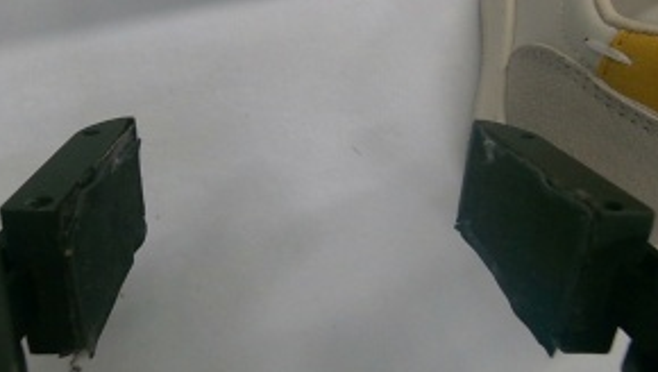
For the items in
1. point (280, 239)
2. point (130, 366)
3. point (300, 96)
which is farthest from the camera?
point (300, 96)

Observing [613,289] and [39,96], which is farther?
[39,96]

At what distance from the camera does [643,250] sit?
0.08m

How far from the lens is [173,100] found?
0.14 metres

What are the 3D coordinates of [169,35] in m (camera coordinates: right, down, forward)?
(-0.052, -0.049, 0.152)

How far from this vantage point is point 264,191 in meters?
0.14

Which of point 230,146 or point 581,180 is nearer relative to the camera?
point 581,180

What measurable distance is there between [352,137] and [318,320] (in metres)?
0.06

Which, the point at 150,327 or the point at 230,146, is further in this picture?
the point at 230,146

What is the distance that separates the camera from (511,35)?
0.517 feet

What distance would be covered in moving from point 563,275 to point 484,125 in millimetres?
33

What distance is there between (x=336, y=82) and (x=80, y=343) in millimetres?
115

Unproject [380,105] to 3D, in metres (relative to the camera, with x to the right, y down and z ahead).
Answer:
(0.016, -0.027, 0.164)

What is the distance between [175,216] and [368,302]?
2.23 inches

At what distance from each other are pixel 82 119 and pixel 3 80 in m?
0.03

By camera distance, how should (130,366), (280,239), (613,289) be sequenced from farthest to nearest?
(280,239)
(130,366)
(613,289)

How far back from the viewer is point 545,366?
5.62 inches

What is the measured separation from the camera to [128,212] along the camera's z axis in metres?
0.09

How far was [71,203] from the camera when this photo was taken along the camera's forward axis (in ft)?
0.23

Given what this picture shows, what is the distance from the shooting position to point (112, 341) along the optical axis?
113 millimetres

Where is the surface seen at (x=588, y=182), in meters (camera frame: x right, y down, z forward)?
(0.040, -0.001, 0.082)

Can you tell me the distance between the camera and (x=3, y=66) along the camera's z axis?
13.2 cm

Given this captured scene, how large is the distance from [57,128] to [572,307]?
12.8 centimetres
